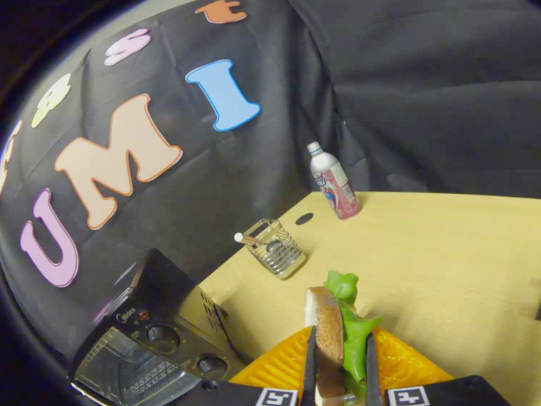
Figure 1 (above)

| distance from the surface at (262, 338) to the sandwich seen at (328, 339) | 9.5 inches. |
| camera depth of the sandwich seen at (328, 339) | 4.0 inches. |
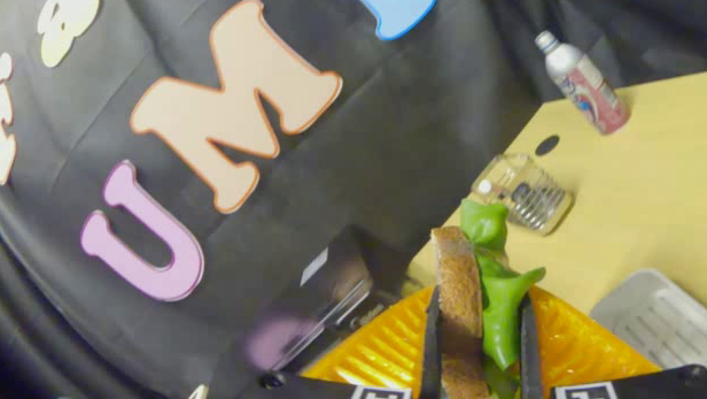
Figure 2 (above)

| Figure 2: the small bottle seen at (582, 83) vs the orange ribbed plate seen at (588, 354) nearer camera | The orange ribbed plate. |
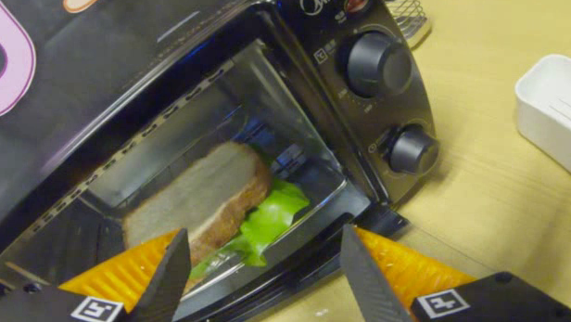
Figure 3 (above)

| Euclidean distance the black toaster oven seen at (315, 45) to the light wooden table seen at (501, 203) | 6.6 inches. |
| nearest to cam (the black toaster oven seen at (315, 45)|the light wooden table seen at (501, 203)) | The black toaster oven. |
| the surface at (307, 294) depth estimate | 7.7 inches. |
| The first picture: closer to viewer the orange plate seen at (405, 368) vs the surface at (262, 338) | The orange plate seen at (405, 368). |
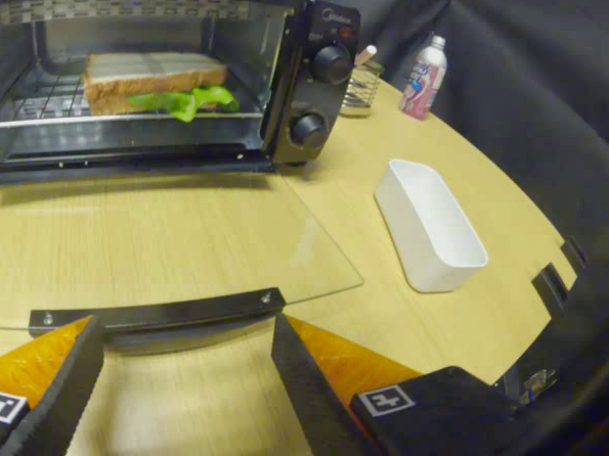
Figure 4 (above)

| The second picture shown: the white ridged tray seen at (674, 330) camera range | 7.1 inches. |
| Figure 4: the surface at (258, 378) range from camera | 7.1 inches. |
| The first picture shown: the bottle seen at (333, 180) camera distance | 18.6 inches. |
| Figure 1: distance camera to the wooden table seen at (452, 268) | 8.2 inches. |
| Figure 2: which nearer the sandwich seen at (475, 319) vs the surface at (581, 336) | The surface at (581, 336). |
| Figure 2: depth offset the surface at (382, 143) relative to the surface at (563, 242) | 13.9 inches. |
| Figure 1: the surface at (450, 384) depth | 1.5 inches. |
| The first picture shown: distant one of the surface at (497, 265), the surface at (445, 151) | The surface at (445, 151). |
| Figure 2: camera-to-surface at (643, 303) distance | 8.7 inches. |
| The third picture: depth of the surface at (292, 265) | 6.9 inches. |
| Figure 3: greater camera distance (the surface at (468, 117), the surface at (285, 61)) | The surface at (468, 117). |
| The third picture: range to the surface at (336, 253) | 6.9 inches. |
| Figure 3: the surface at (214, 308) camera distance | 6.8 inches. |
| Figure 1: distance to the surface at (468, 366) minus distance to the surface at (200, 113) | -24.0 inches. |
